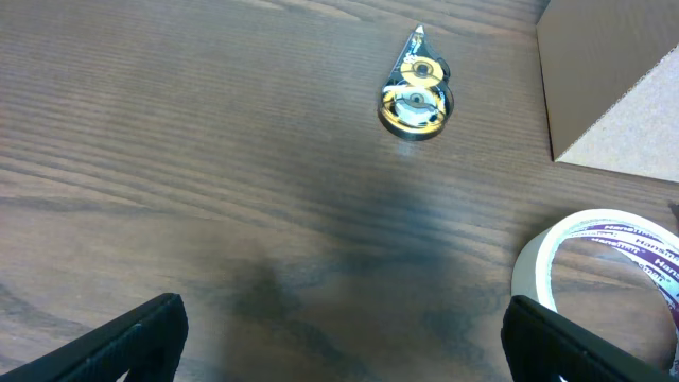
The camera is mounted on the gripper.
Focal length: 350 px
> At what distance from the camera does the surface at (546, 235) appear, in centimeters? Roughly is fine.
Roughly 16 cm.
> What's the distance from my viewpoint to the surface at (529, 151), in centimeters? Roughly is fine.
Roughly 22 cm from the viewpoint.
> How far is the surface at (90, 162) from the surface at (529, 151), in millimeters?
Just about 267 mm.
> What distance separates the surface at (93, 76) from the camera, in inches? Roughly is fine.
It's about 9 in away.
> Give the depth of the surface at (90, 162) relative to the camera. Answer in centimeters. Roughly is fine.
Roughly 20 cm.
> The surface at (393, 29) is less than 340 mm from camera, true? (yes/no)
yes
